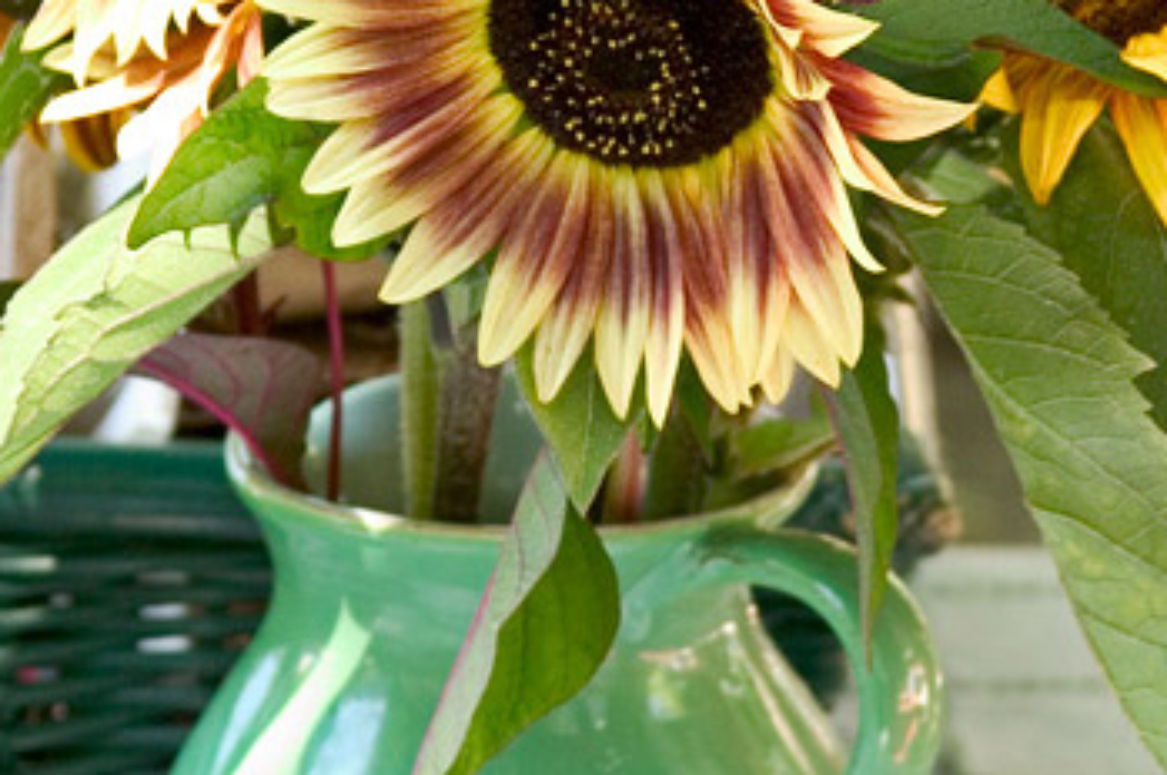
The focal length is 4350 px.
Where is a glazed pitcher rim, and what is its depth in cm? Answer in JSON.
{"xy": [493, 532], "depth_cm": 95.1}
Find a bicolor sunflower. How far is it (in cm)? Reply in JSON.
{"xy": [590, 118], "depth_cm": 83.8}
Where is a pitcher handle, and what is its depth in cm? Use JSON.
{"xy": [877, 726], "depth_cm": 96.3}
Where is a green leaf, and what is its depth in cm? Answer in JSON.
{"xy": [1141, 562], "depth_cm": 84.8}
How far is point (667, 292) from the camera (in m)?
0.827
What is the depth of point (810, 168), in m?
0.823
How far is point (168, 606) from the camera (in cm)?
111.5
